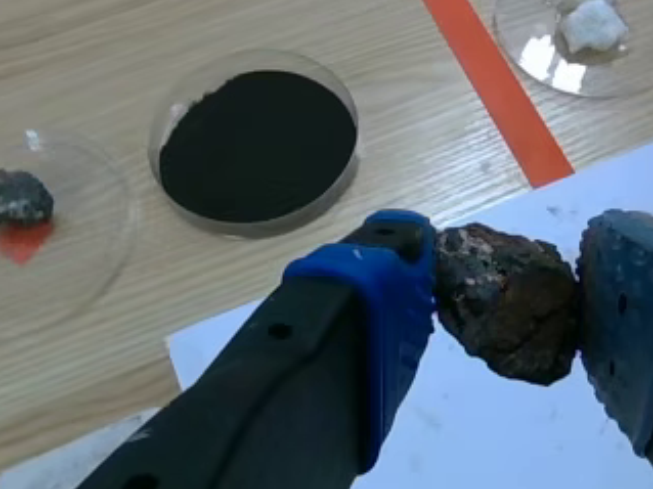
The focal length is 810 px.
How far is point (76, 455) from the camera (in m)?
0.276
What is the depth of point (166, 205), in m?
0.336
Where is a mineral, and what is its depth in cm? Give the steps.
Pixel: (504, 316)
Endpoints: (504, 378), (509, 234)
Size in the image = √((509 - 504)² + (378 - 234)²) = 144 px
Physical size ≈ 2.6 cm
Distance = focal length × physical size / size in the image = 810 × 2.6 / 144 = 14.6 cm
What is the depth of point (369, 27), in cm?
38.0
